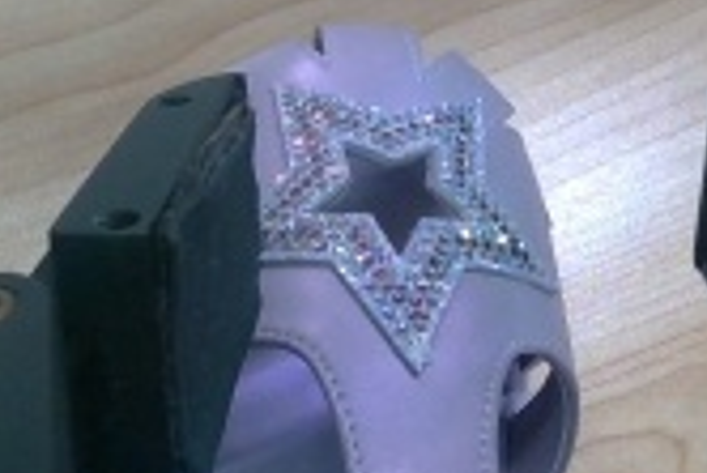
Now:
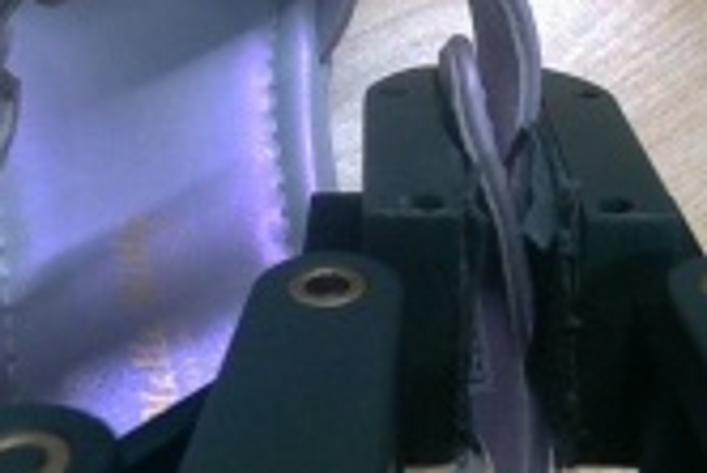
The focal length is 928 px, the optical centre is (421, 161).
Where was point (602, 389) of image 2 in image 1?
on the gripper
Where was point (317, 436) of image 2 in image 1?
on the gripper
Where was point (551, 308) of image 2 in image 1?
out of view
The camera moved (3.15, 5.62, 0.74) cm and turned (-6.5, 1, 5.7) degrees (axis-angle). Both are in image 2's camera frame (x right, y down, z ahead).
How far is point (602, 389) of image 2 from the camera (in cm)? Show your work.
Same point in image 1: it moves with the camera, so can't triangulate
Depth by eye ≈ 8.4 cm
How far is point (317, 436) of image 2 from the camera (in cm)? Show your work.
Same point in image 1: it moves with the camera, so can't triangulate
Depth by eye ≈ 6.1 cm
